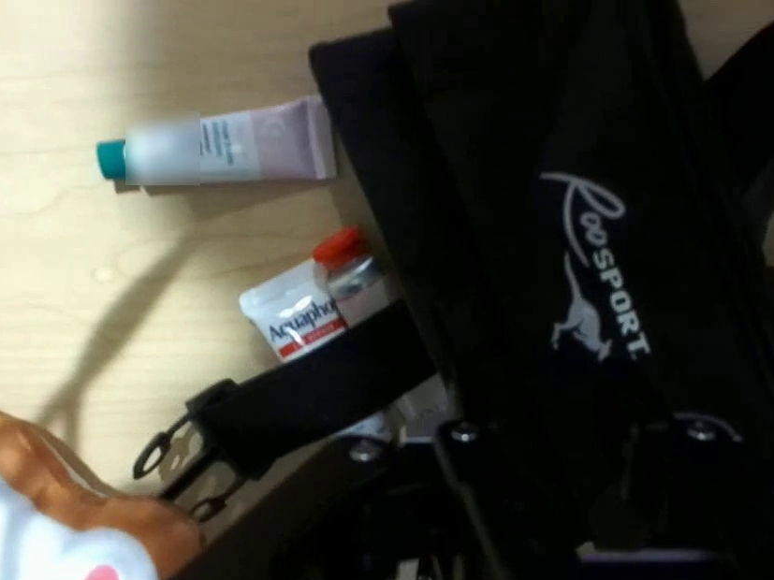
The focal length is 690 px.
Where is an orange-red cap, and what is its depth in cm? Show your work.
Position in the image: (345, 246)
Edges: (315, 261), (362, 237)
Span in the image = sqrt((362 - 315)^2 + (261 - 237)^2) = 53 px
Physical span ≈ 1.6 cm
Depth = focal length * physical span / span in the image = 690 * 1.6 / 53 = 20.8 cm
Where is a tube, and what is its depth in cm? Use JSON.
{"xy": [266, 143], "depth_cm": 20.8}
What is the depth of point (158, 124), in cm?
21.2
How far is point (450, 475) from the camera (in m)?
0.11
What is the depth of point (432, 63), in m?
0.19
